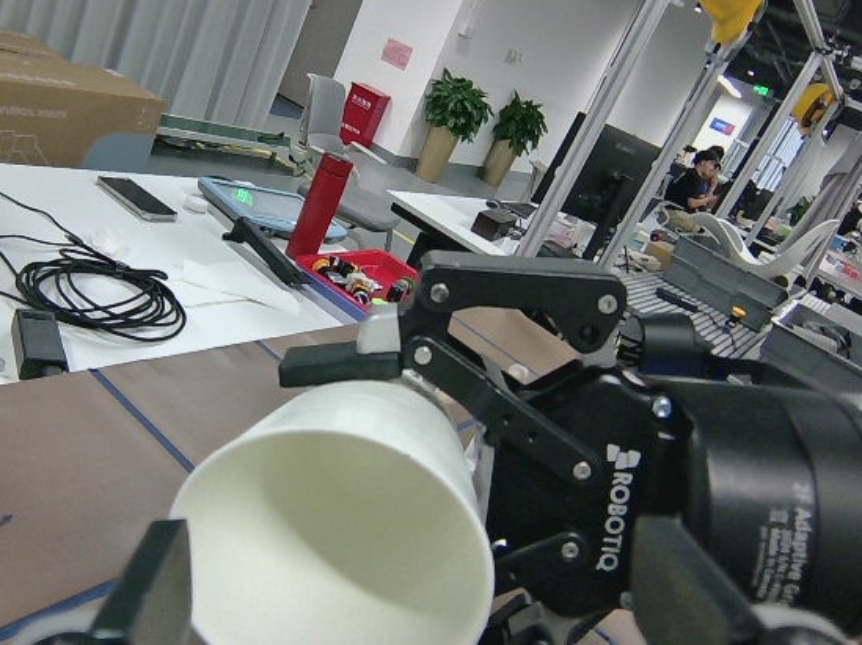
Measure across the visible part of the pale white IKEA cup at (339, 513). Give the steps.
Actual size ≈ 7.2 cm
Edges: (171, 513), (476, 513)
Size in pixels = 476 − 171 = 305 px
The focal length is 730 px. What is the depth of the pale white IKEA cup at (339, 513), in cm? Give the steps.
Depth = focal length × actual size / size in pixels = 730 × 7.2 / 305 = 17.2 cm
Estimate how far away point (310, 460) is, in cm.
18.1
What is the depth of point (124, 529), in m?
0.568
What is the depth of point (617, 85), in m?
1.304
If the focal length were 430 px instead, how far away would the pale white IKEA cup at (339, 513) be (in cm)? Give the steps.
Depth = focal length × actual size / size in pixels = 430 × 7.2 / 305 = 10.2 cm
